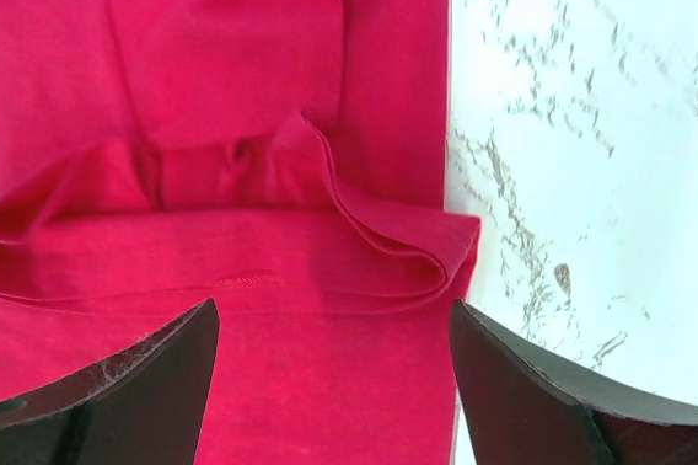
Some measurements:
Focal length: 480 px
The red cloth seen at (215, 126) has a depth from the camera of 228 mm.
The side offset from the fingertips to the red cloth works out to 56 mm left.
